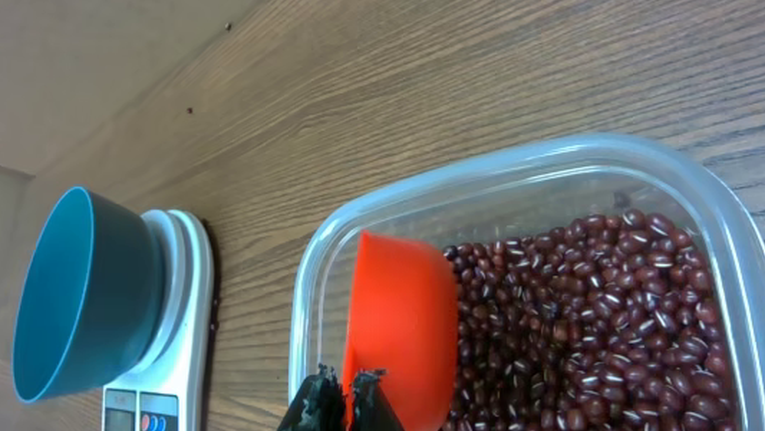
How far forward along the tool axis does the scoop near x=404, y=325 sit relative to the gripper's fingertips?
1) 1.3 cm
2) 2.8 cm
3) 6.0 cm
2
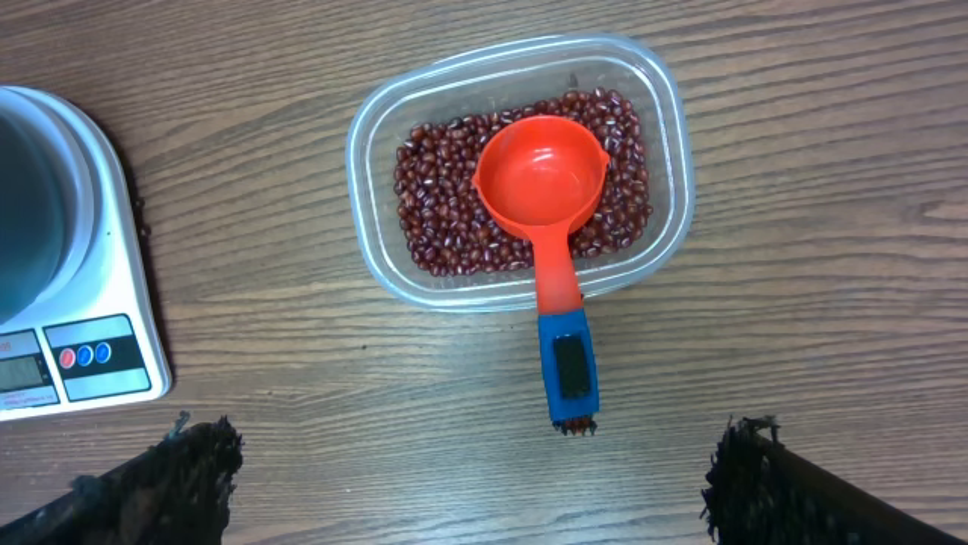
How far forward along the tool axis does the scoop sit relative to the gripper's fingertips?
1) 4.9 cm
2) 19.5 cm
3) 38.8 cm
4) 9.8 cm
2
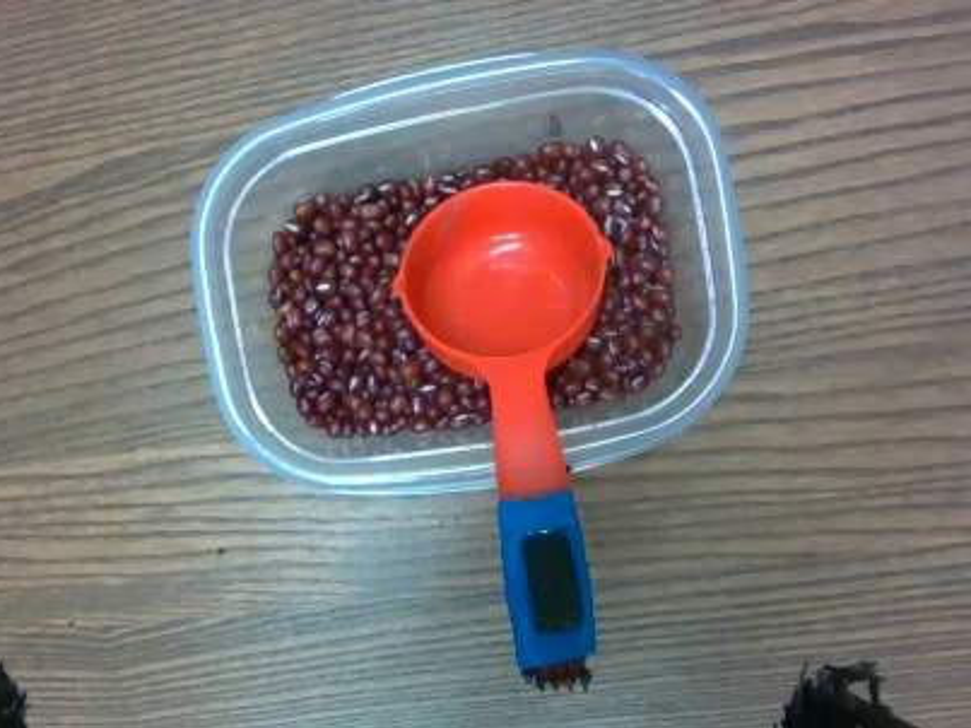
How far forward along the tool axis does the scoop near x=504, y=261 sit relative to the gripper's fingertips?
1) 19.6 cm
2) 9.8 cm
1
